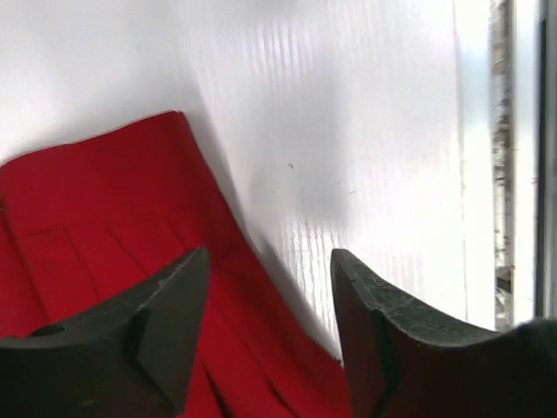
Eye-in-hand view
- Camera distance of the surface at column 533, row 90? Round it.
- 0.17 m
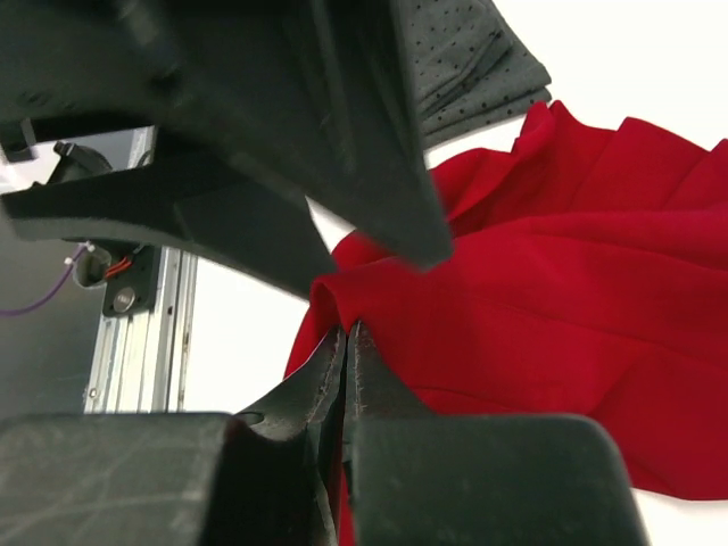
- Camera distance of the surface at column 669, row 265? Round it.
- 0.28 m
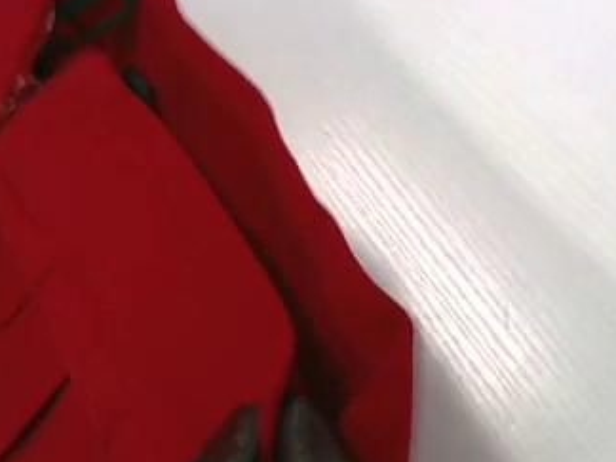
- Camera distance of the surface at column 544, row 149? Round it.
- 0.32 m
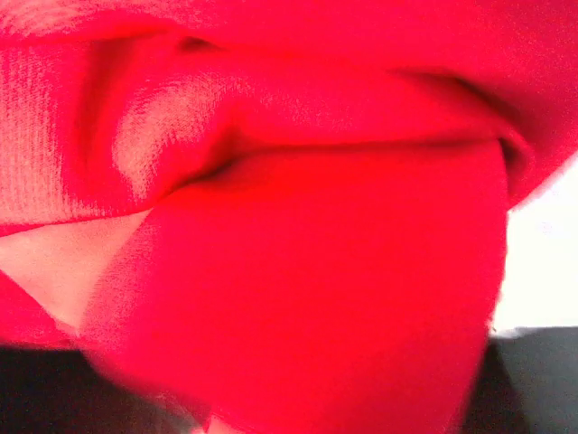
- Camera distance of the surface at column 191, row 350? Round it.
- 0.07 m
